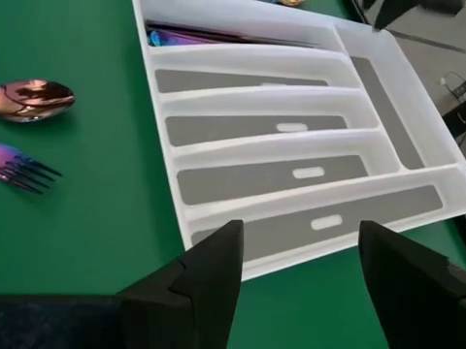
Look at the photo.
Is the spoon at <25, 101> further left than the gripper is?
yes
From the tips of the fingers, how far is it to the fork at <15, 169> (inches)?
approx. 9 in
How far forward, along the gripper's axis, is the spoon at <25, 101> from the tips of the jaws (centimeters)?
approx. 15 cm
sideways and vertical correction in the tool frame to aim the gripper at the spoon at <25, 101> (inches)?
left: 8 in, then up: 1 in
